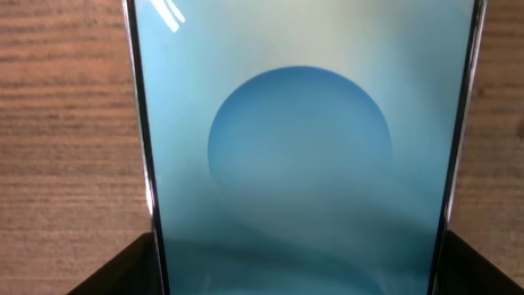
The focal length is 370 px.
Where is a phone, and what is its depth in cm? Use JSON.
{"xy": [303, 26], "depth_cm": 7.1}
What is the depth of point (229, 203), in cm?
8.2
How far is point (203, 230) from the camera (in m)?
0.085
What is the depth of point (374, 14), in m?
0.070
